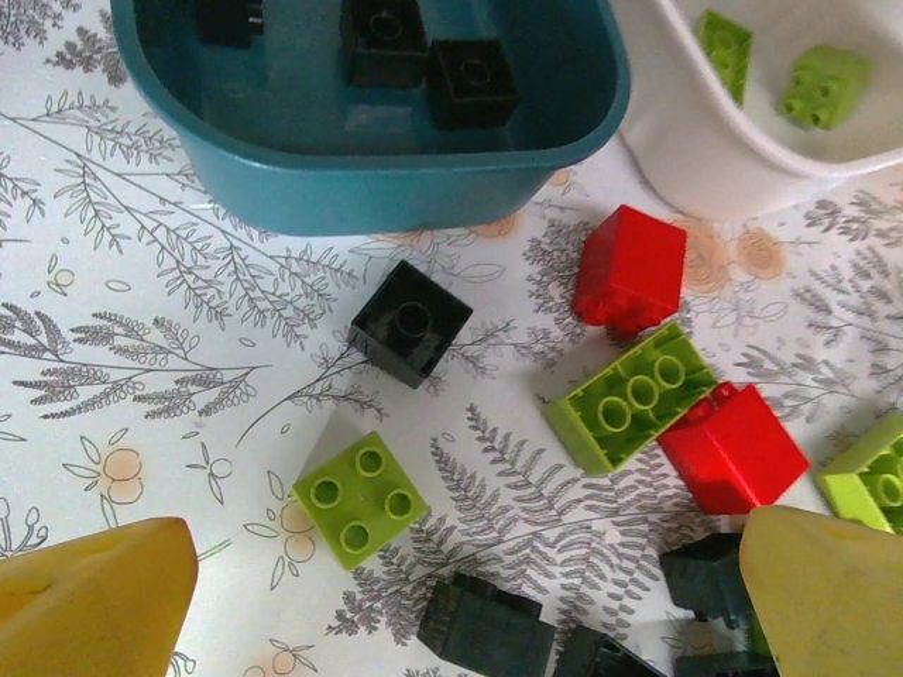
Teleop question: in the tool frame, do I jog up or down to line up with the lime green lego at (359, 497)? For pointing at the lime green lego at (359, 497), the required vertical shift in the end effector's frame is down.
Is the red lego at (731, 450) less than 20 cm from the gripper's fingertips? yes
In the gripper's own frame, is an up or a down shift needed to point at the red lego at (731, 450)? For pointing at the red lego at (731, 450), the required vertical shift in the gripper's frame is down.
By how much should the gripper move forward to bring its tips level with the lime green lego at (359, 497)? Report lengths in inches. 2.5 in along the approach axis.
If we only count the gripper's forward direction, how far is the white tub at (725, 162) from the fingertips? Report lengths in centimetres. Close to 16.4 cm.
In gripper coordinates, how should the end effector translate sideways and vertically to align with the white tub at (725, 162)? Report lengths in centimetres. To center the white tub at (725, 162) on the tool axis, the gripper moves 10.8 cm to the right and 3.9 cm up.
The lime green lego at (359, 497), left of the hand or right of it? Looks like left.
